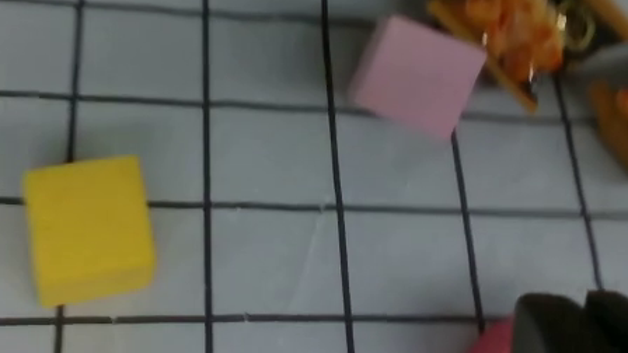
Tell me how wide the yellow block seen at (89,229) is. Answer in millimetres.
37 mm
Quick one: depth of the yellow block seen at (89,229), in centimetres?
26.3 cm
